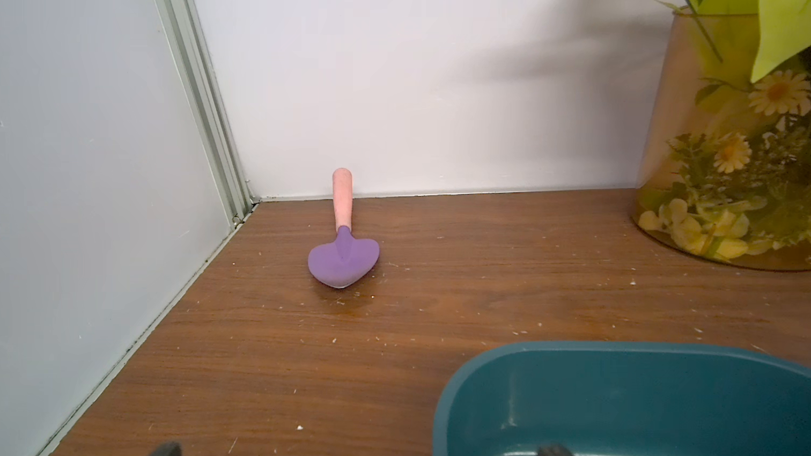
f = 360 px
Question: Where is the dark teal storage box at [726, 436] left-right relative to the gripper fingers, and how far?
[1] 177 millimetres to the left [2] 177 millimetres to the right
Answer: [2]

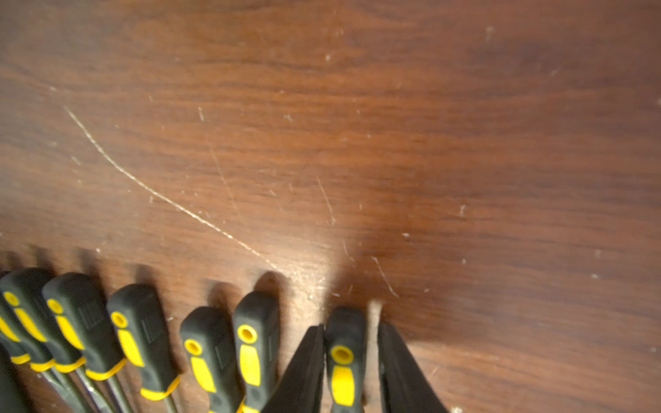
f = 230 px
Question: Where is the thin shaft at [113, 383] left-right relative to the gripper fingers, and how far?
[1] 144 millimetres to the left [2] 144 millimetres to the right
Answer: [1]

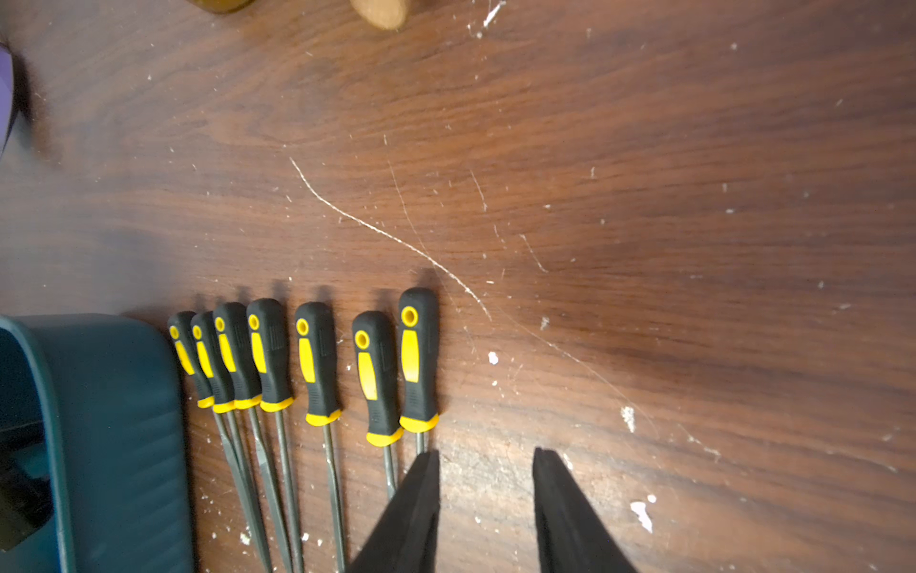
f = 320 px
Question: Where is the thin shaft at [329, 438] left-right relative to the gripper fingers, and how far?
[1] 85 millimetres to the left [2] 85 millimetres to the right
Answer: [1]

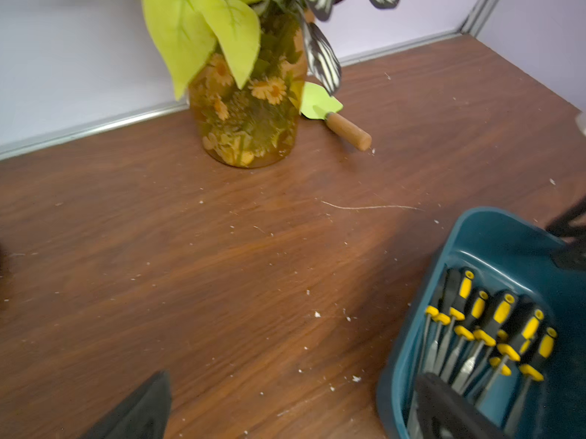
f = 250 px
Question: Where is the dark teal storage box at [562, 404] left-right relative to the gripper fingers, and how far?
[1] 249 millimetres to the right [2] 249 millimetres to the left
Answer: [1]

